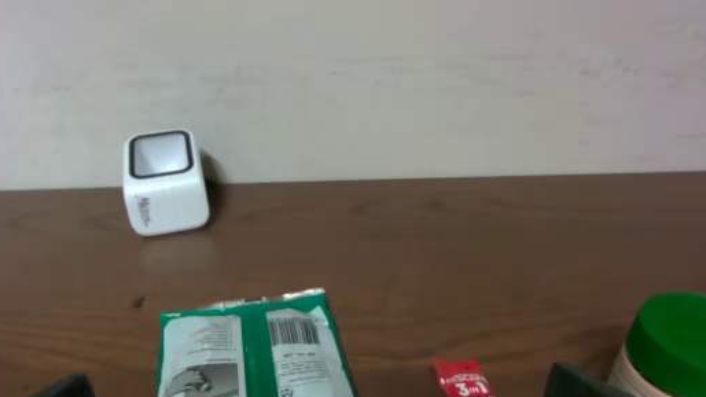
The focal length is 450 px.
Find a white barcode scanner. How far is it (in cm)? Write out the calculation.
Location: (164, 180)
Endpoints: (124, 188), (203, 176)
Apparent size = √((203 - 124)² + (188 - 176)²) = 80 px
True size ≈ 8.5 cm
Depth = focal length × true size / apparent size = 450 × 8.5 / 80 = 47.8 cm
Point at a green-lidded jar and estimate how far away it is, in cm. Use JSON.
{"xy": [686, 359], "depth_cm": 20.8}
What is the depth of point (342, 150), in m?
0.592
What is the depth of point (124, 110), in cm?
58.8
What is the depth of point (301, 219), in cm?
52.8
